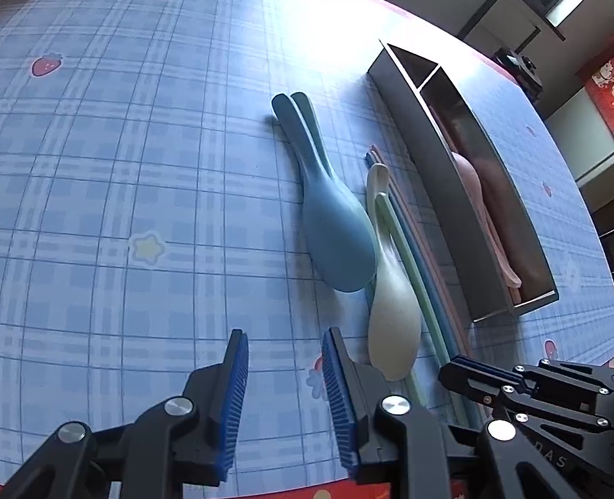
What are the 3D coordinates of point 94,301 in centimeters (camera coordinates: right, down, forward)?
(-10.0, 2.5, 14.4)

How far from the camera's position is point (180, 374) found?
0.15m

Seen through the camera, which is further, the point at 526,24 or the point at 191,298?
the point at 526,24

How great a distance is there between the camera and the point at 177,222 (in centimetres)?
18.0

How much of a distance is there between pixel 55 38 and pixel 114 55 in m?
0.07

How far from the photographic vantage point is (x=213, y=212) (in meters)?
0.19

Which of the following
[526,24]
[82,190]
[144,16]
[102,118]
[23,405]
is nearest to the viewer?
[23,405]

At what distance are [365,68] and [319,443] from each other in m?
0.35

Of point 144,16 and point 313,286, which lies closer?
point 313,286

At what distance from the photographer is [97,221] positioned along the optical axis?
16.0 centimetres

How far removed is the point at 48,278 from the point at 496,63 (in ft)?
5.18

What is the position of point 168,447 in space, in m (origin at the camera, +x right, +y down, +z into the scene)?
(-0.028, 0.042, 0.061)

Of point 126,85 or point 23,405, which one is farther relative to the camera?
point 126,85

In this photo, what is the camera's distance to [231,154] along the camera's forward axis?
0.21 m

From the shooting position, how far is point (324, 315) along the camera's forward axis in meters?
0.19

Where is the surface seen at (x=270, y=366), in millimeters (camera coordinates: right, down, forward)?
(-18, 58, 169)

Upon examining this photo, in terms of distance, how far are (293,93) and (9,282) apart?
0.729ft

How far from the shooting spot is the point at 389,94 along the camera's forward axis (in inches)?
12.28

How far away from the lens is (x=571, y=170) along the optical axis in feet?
4.86

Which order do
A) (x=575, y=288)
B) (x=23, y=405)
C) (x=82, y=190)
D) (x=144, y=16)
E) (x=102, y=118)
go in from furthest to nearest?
1. (x=575, y=288)
2. (x=144, y=16)
3. (x=102, y=118)
4. (x=82, y=190)
5. (x=23, y=405)

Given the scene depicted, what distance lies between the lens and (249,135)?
228 mm

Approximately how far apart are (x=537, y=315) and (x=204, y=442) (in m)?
0.34

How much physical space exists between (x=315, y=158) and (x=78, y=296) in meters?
0.16
